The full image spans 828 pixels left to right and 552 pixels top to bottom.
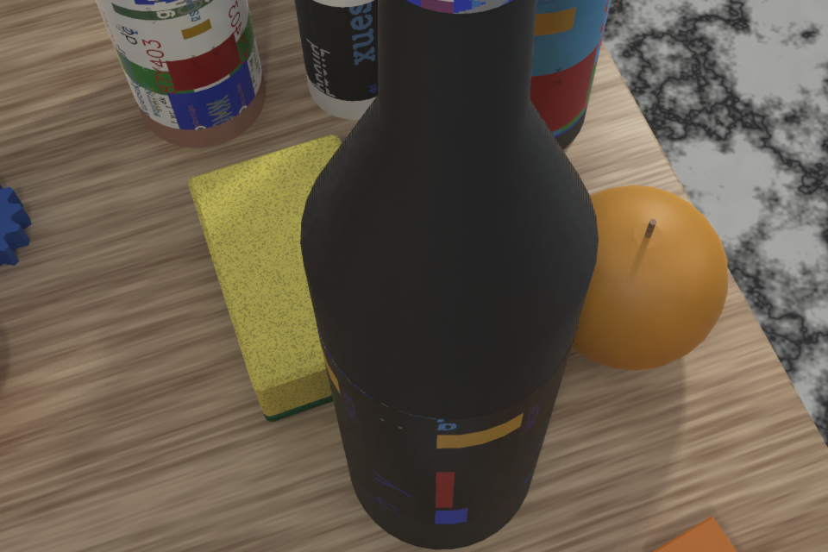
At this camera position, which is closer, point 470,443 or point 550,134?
point 550,134

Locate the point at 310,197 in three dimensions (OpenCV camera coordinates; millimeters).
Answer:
(-26, -20, 271)

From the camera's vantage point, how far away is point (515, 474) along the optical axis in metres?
0.359

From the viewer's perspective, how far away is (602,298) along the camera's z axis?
1.322ft

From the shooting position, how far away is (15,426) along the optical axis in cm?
44.5

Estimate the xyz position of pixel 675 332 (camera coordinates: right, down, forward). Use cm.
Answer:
(10.0, 2.2, 40.5)

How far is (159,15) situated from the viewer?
426 mm

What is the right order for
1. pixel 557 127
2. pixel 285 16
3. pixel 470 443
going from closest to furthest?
pixel 470 443, pixel 557 127, pixel 285 16

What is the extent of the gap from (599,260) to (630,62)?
1040 mm

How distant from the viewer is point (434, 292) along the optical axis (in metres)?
0.240

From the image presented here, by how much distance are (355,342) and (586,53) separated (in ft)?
0.763

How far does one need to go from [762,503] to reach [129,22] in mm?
321

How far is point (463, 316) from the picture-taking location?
244mm

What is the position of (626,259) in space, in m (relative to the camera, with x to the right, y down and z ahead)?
(0.080, -0.006, 0.401)

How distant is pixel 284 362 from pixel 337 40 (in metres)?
0.146

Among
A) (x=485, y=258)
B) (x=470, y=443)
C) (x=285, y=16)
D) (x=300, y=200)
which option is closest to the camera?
(x=485, y=258)

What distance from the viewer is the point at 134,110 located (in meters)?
0.519

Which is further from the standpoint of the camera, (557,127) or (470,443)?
(557,127)

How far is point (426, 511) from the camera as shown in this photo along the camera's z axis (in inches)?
14.59

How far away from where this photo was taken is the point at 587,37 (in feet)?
1.428

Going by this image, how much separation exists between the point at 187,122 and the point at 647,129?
8.55 inches

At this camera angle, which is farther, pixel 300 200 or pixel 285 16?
pixel 285 16

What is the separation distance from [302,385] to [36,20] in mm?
262
